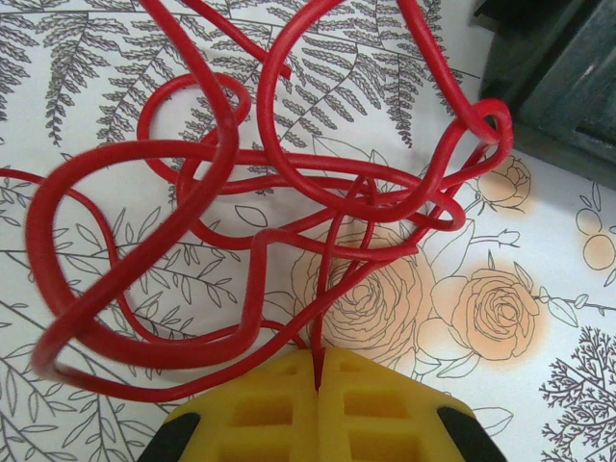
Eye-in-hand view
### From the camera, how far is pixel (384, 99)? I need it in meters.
0.110 meters

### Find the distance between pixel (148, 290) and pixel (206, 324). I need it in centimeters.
1.6 centimeters

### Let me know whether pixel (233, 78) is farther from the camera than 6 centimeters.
Yes

